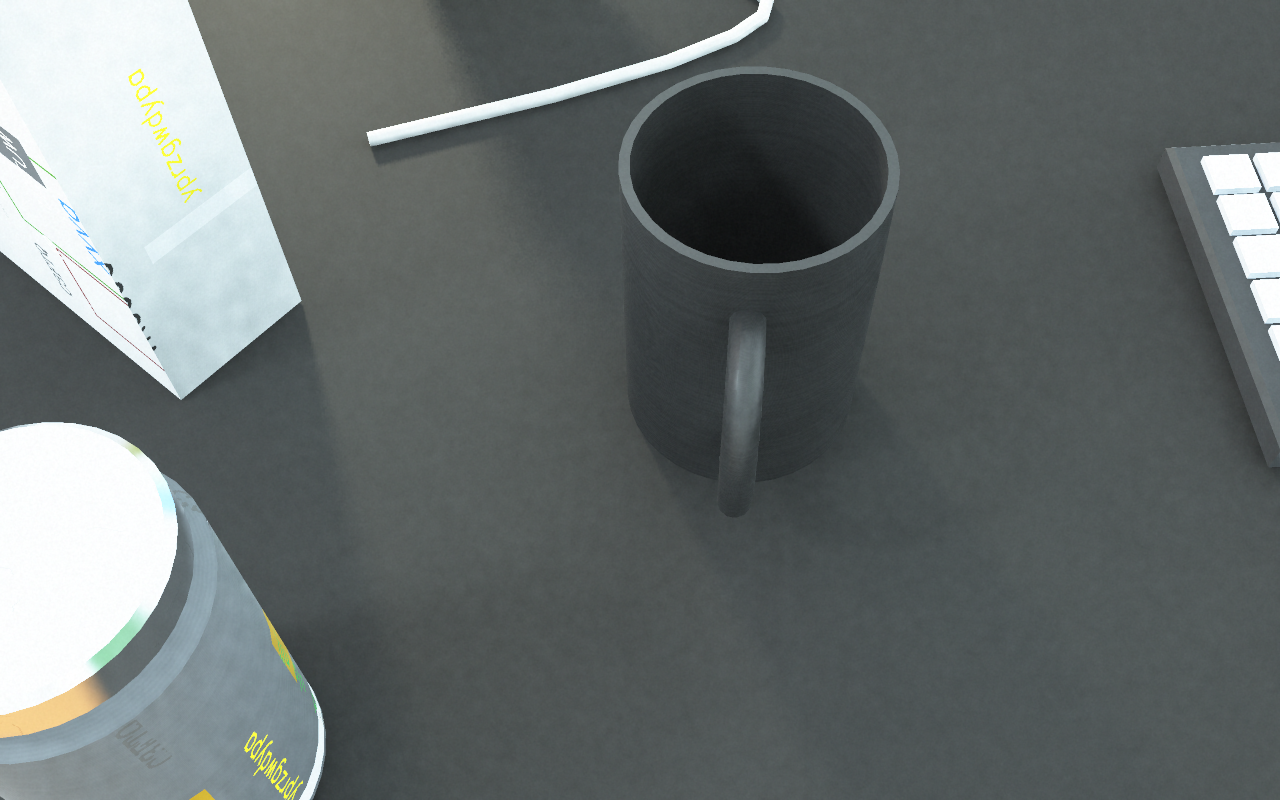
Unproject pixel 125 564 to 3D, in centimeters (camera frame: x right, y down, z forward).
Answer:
(-10.1, 3.2, 25.5)

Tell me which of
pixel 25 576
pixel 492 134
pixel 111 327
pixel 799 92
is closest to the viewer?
pixel 25 576

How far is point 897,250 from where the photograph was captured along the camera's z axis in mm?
467

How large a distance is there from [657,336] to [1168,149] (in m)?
0.228

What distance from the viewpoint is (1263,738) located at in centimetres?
36.7

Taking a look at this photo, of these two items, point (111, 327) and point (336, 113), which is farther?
point (336, 113)

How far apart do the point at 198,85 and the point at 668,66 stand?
207mm

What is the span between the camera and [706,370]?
367mm

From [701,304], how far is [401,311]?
0.150 meters

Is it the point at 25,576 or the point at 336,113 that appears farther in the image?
the point at 336,113

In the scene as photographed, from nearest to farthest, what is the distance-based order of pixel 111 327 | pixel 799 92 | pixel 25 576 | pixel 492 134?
pixel 25 576 → pixel 799 92 → pixel 111 327 → pixel 492 134

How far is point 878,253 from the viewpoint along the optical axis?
348 mm

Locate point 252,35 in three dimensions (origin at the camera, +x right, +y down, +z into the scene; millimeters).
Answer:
(-160, -150, 535)

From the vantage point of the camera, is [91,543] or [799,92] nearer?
[91,543]

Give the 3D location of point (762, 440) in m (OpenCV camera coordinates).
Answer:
(0.037, 0.012, 0.394)

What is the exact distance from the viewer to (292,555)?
1.324ft

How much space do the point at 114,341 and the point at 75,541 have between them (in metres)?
0.203

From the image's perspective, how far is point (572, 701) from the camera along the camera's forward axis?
37.6 cm

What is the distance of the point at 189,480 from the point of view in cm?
41.9

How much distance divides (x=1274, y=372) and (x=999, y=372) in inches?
3.37

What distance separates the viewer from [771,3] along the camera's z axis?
0.535 m

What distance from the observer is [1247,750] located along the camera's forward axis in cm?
36.5

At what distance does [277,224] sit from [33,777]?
0.259m
